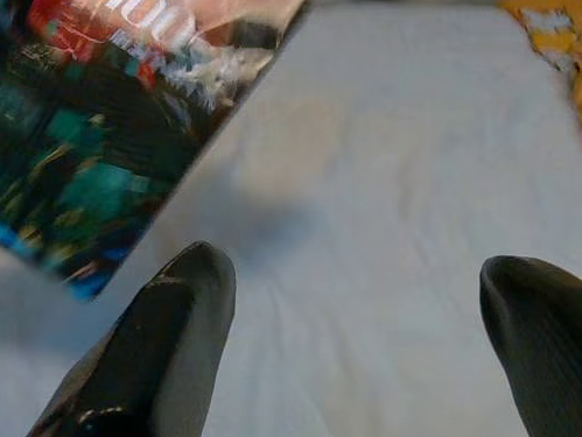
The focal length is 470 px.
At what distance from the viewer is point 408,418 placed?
23.6 cm

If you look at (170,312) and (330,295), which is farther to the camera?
(330,295)

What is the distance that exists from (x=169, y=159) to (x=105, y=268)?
57mm

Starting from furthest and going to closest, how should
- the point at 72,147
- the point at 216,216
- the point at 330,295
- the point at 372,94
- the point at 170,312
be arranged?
1. the point at 372,94
2. the point at 216,216
3. the point at 330,295
4. the point at 72,147
5. the point at 170,312

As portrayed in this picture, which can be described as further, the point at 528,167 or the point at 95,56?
the point at 528,167

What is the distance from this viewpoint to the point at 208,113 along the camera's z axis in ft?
0.764

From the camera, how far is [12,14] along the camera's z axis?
0.766 feet

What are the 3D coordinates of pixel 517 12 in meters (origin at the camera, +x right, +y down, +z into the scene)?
(0.481, -0.439, 0.984)

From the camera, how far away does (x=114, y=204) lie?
221 mm

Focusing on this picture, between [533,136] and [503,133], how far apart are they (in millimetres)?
31

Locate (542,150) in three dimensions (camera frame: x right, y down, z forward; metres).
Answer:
(0.254, -0.068, 0.463)

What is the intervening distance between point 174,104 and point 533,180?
331mm

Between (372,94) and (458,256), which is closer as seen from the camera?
(458,256)

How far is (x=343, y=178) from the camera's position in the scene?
0.413 m

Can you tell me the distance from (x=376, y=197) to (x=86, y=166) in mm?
232

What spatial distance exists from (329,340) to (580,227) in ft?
0.752

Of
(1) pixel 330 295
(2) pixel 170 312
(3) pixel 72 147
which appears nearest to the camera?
(2) pixel 170 312

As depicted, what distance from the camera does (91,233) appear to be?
218 millimetres

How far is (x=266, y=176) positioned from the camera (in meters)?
0.411

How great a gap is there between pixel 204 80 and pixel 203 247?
6.17 inches

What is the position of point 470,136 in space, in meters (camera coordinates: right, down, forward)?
(0.189, -0.086, 0.489)

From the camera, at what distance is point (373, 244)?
0.338 metres

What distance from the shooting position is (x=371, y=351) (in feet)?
0.865
